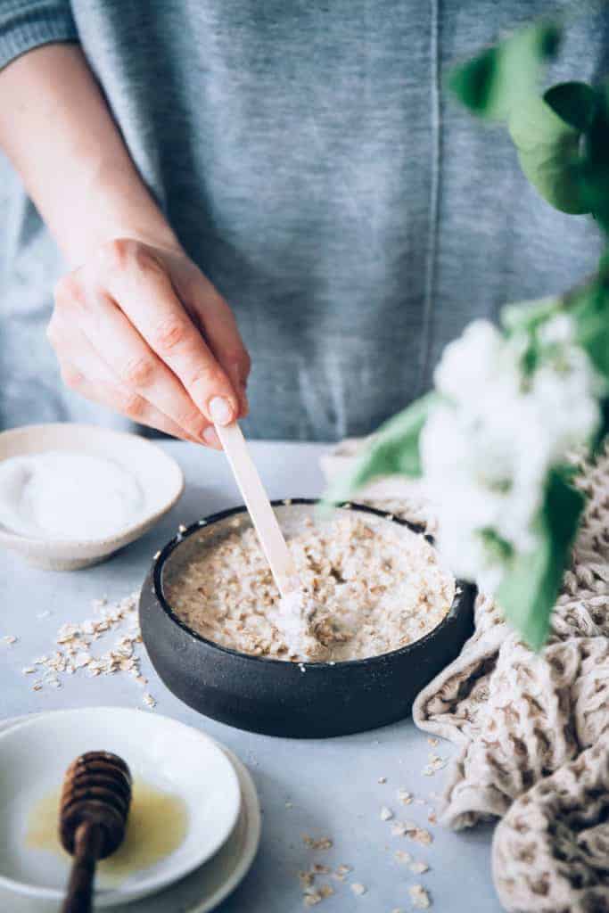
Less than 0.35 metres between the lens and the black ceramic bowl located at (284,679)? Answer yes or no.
No.
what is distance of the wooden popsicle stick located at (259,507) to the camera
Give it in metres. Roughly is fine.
Roughly 0.64 metres from the viewpoint.
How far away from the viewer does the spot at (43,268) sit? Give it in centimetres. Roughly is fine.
I'd estimate 90 centimetres.
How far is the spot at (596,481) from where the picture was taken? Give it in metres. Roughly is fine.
Looks like 0.70 metres.
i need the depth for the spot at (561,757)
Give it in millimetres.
550 millimetres.
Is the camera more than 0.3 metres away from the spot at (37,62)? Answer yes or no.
Yes.
